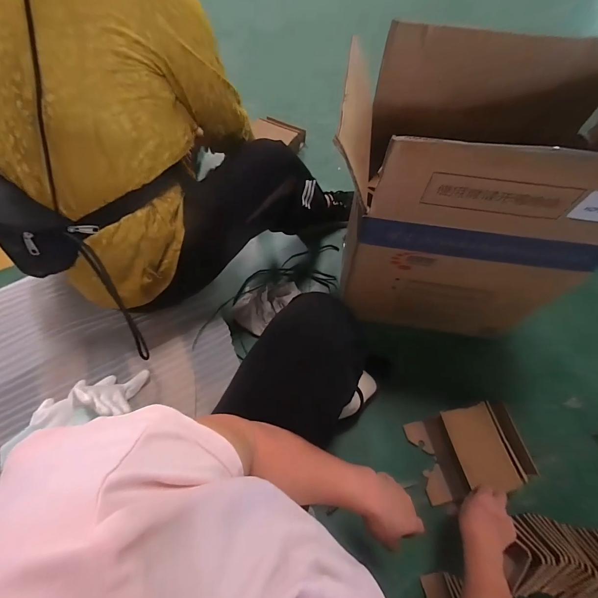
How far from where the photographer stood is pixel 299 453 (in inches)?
15.30

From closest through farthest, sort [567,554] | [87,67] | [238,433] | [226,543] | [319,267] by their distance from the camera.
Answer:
[226,543], [238,433], [87,67], [567,554], [319,267]

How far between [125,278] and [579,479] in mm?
1040

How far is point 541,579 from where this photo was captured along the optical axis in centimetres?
57.0

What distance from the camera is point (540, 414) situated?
2.601 ft

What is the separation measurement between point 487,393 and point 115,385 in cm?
80.6

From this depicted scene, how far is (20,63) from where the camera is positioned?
422mm

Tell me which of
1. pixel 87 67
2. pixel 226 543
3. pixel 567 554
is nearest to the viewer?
pixel 226 543

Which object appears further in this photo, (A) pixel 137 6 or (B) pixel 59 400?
(B) pixel 59 400

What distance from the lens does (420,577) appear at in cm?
62.5

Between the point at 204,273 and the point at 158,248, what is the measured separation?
0.560ft

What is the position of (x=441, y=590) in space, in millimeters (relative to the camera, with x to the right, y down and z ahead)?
(249, 508, 574)

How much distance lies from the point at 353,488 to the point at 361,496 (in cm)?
1.3

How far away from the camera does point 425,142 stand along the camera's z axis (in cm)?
40.1

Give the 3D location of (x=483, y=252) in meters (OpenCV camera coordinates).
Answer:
(0.325, -0.082, 0.579)

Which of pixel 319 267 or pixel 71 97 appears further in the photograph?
pixel 319 267

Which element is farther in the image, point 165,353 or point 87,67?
point 165,353

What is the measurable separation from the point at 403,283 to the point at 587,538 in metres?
0.562

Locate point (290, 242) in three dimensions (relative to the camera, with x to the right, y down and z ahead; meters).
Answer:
(-0.025, -0.164, 0.964)

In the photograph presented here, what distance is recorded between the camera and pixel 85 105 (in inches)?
17.75

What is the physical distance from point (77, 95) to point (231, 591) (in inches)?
22.36

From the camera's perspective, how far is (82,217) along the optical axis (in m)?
0.529

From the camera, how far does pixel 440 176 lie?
0.443 m
